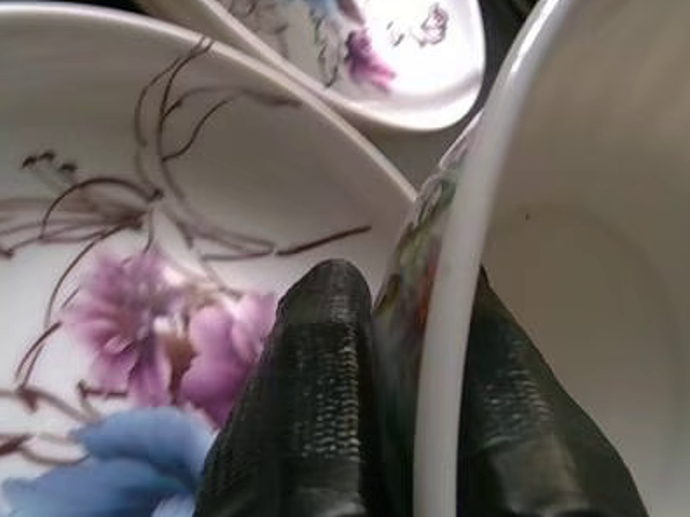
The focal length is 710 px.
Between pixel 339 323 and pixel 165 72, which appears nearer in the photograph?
pixel 339 323

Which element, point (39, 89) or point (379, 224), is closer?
point (39, 89)

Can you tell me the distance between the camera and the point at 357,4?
0.918 ft

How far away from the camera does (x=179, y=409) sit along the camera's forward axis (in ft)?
0.48

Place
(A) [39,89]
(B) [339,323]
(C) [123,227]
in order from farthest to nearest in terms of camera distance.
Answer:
(C) [123,227] → (A) [39,89] → (B) [339,323]

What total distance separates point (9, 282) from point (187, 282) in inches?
1.53

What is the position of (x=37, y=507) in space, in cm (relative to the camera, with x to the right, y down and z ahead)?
(-5.4, 4.3, 12.2)

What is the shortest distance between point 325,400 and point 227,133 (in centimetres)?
11.3

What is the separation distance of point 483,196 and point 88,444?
101 millimetres

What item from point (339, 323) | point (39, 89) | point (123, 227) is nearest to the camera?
point (339, 323)

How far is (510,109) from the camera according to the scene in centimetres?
6.4

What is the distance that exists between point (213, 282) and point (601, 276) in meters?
0.08

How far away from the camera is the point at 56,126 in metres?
0.13

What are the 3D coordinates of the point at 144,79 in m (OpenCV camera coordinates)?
(-0.042, -0.037, 0.143)

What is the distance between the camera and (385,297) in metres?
0.07

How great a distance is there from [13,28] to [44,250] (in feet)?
0.14

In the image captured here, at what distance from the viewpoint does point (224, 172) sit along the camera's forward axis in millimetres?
169

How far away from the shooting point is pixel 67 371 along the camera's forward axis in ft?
0.44

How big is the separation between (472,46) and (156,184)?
0.17m

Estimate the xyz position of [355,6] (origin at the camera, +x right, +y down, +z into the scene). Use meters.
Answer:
(0.004, -0.101, 0.279)

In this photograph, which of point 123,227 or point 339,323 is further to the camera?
point 123,227

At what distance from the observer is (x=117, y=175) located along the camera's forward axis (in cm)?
15.0

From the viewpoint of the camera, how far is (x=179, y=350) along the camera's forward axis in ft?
0.49
